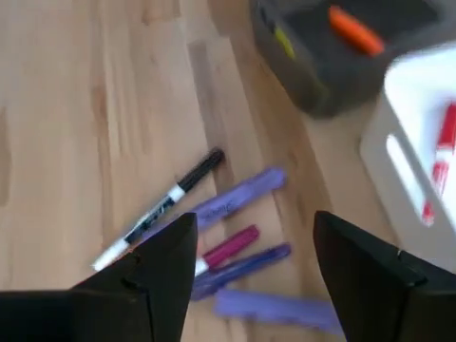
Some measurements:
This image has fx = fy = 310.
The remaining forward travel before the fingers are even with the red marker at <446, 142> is 14.0 cm.
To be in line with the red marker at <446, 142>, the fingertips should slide 16.0 cm to the right.
